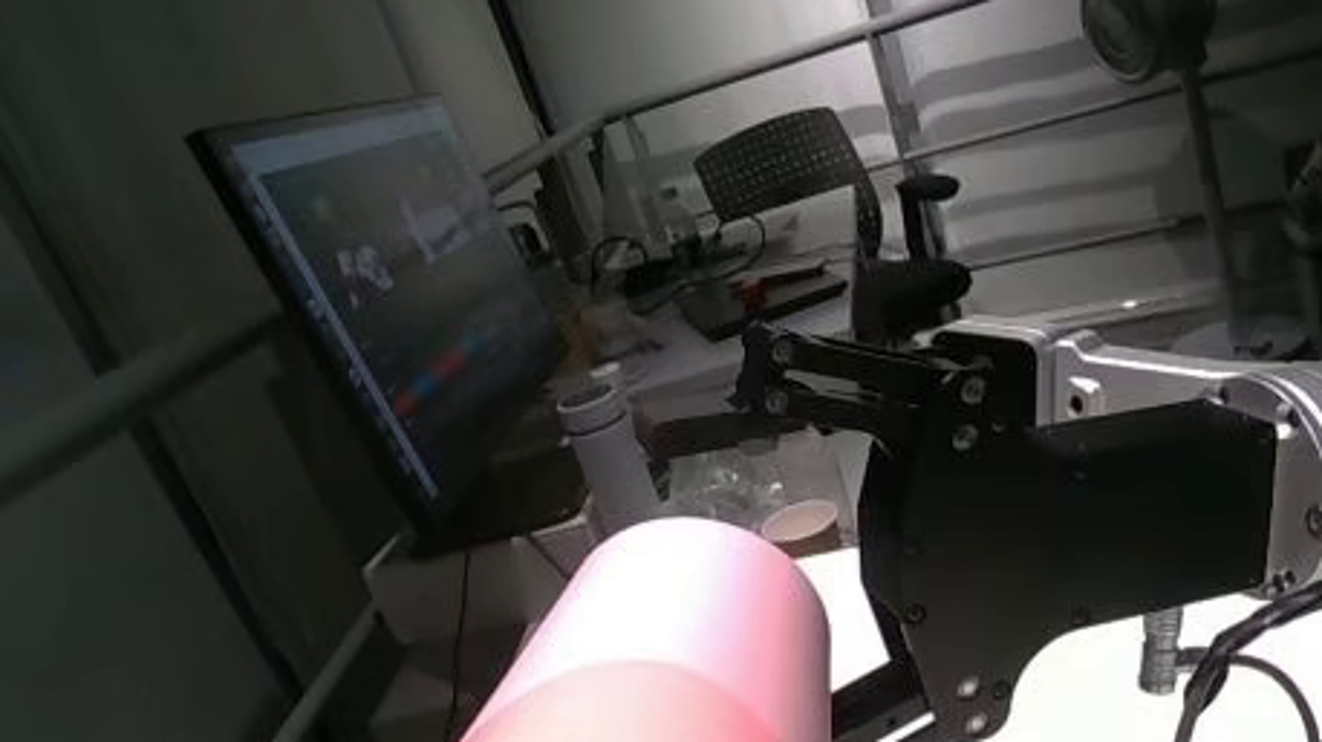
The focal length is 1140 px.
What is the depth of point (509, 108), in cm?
318.6
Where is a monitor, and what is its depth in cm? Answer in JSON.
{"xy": [365, 212], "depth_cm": 108.5}
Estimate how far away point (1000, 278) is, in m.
3.358
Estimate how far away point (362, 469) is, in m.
1.304
